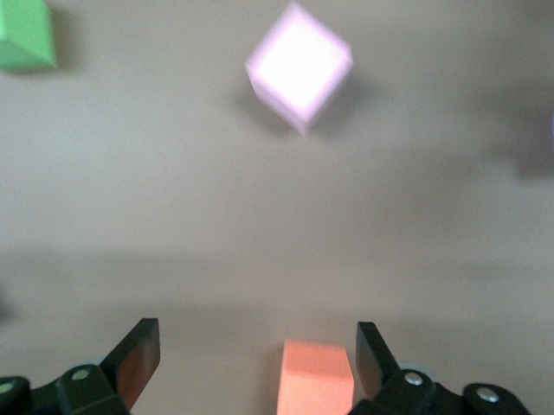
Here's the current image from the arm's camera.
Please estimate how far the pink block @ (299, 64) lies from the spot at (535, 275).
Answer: about 294 millimetres
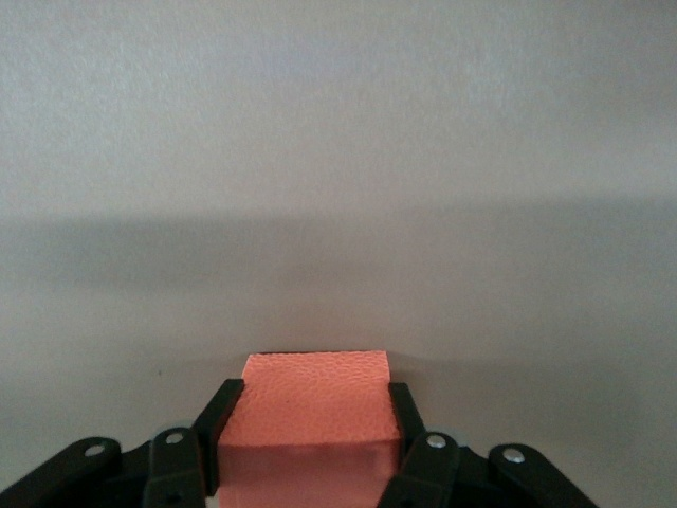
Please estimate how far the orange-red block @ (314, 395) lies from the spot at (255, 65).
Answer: about 120 millimetres
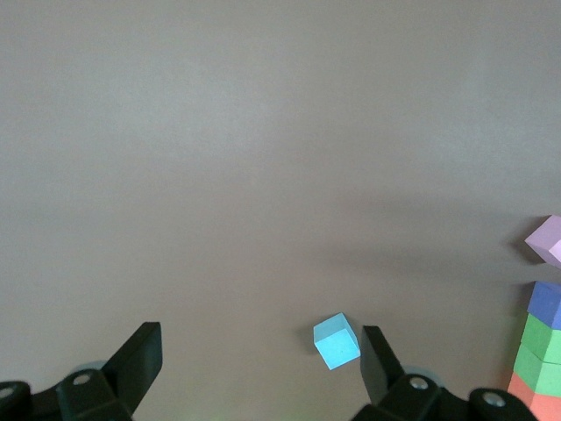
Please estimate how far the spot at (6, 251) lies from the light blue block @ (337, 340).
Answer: about 642 millimetres
